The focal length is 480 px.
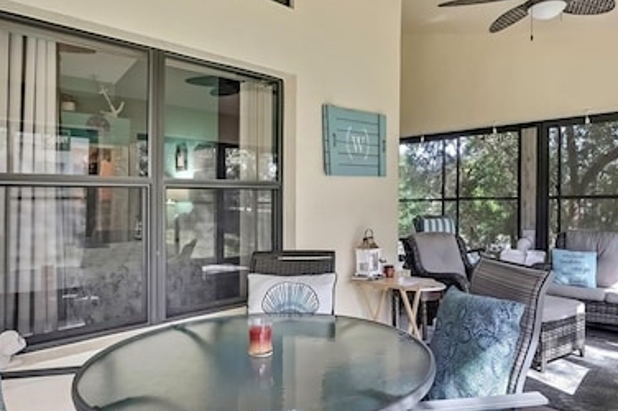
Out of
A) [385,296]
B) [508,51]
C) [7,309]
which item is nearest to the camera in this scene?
[7,309]

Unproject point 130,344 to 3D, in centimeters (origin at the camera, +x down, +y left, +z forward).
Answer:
(55, 70, 195)

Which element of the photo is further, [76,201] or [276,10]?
[276,10]

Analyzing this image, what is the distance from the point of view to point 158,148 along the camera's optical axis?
292 cm

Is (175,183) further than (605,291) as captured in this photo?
No

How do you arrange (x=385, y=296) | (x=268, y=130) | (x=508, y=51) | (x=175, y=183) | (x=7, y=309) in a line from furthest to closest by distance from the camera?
1. (x=508, y=51)
2. (x=385, y=296)
3. (x=268, y=130)
4. (x=175, y=183)
5. (x=7, y=309)

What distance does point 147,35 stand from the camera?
2.73 metres

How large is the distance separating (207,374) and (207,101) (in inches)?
81.6

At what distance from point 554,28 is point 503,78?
995 mm

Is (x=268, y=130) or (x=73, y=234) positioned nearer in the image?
(x=73, y=234)

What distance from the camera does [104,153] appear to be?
2.73m

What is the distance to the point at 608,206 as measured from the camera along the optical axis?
5.45m

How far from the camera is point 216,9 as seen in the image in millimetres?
3068

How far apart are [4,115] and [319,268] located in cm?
180

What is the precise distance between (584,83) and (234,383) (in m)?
5.60

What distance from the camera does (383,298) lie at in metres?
4.24

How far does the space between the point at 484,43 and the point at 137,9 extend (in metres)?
5.04

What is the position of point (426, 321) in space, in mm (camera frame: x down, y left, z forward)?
(1088, -1111, 4546)

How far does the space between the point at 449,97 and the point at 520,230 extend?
2092 millimetres

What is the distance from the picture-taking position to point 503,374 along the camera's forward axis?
1.71 m

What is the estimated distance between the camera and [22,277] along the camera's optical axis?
8.02 feet

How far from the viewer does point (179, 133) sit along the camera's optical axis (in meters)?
3.07

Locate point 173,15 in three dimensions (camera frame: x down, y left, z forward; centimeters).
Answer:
(-111, 79, 285)
